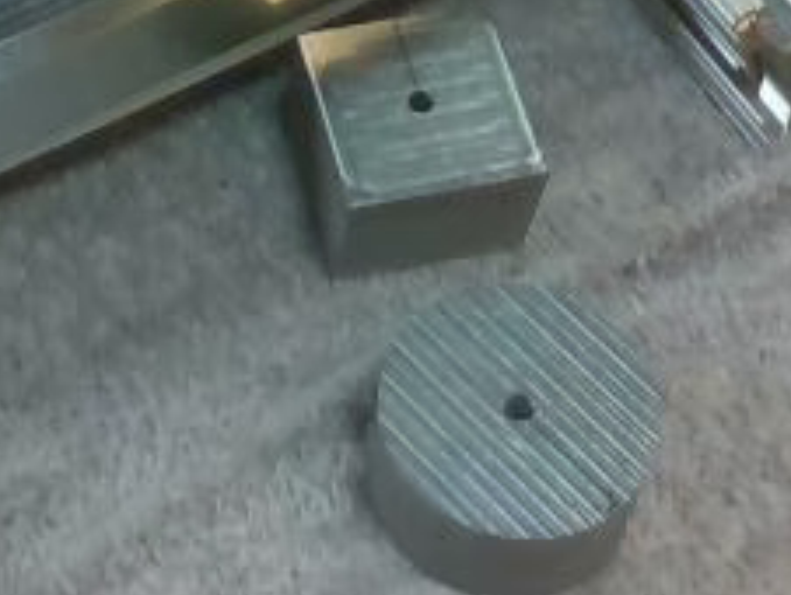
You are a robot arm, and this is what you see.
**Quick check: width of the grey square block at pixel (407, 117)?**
4.3 centimeters

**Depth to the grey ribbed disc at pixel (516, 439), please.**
36.5 centimeters

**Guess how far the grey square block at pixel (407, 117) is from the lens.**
39.8 centimeters

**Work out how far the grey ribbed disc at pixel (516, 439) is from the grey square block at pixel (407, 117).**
6.6 centimeters

